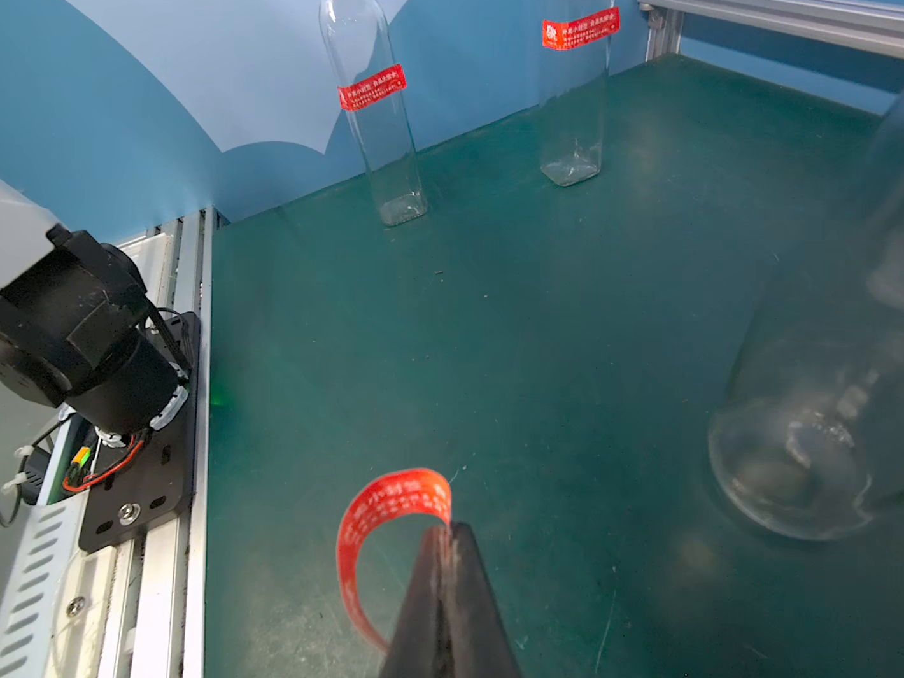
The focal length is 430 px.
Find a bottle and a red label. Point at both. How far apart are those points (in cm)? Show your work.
Bottle: pixel (372, 80), depth ≈ 38.8 cm
Red label: pixel (580, 32), depth ≈ 37.8 cm
Difference across the image ≈ 18.8 cm
Depth difference = 38.8 − 37.8 = 1.0 cm
Total distance = √(difference across the image² + depth difference²) = √(18.8² + 1.0²) = 18.8 cm
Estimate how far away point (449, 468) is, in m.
0.29
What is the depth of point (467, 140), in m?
0.61
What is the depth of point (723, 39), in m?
0.59
